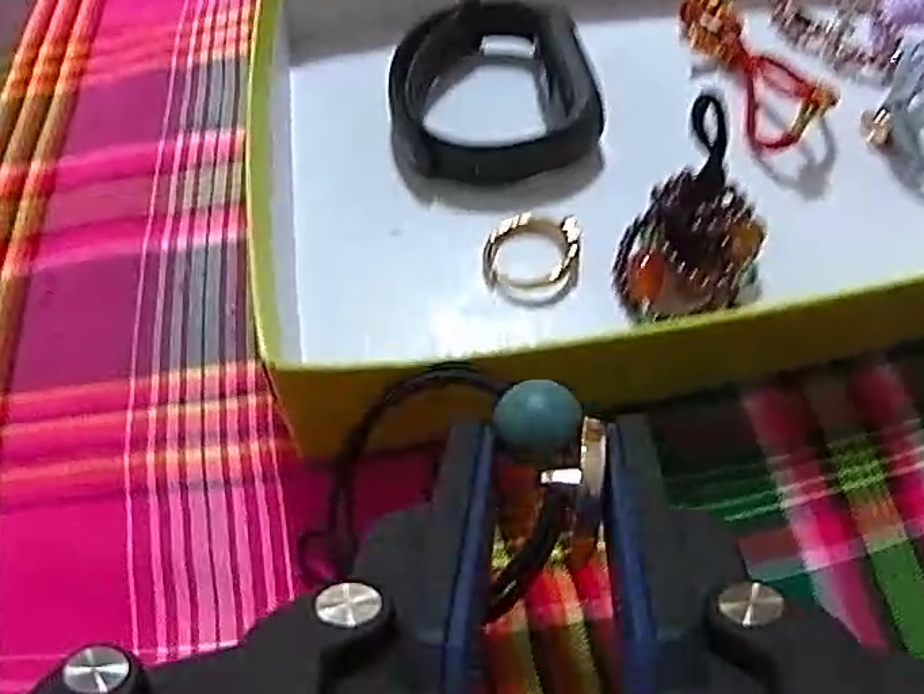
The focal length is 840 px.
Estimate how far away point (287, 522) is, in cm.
15.1
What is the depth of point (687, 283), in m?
0.181
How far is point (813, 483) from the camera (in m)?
0.164
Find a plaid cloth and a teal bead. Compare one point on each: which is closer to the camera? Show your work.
Plaid cloth: at (11, 442), depth ≈ 15.4 cm
Teal bead: at (538, 418), depth ≈ 12.1 cm
Compare the depths: 12.1 < 15.4
Answer: teal bead
